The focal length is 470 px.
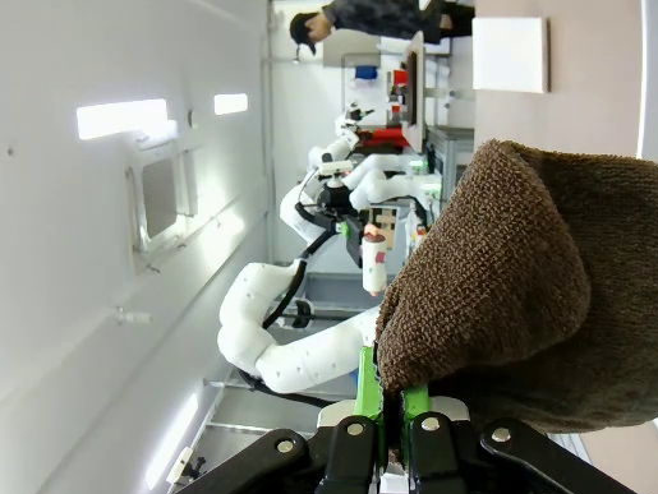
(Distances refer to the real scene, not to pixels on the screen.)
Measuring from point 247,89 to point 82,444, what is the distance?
423.2 centimetres

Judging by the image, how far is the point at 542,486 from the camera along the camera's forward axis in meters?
0.079

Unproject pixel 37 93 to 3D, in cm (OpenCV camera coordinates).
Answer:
(-131.0, -69.5, 174.3)

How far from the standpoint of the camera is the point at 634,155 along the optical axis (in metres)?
0.357

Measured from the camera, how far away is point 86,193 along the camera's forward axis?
7.239 ft

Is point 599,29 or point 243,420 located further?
point 243,420

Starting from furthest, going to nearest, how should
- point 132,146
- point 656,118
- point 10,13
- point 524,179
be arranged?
point 132,146 → point 10,13 → point 656,118 → point 524,179

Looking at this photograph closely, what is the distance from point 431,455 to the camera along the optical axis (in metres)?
0.091

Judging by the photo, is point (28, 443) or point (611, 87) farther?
point (28, 443)

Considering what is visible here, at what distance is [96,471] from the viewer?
85.65 inches

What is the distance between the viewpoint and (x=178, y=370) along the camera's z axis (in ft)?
11.030

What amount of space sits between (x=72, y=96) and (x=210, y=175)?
83.09 inches

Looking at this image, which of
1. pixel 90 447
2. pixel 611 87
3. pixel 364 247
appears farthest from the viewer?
pixel 90 447

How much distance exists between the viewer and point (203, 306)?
3.922 m

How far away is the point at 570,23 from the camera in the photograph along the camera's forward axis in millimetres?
465

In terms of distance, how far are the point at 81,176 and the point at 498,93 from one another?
2096 millimetres

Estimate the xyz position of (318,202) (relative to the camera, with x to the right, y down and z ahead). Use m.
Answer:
(-0.023, -0.104, 1.078)

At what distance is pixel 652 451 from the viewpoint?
0.293 meters

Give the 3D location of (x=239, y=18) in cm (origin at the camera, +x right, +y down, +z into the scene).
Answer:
(-98.5, -259.0, 477.9)

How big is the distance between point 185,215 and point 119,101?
4.059ft

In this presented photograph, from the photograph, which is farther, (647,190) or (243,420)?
(243,420)

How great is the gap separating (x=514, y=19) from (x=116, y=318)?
8.445 ft

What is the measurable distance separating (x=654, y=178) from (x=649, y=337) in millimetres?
48
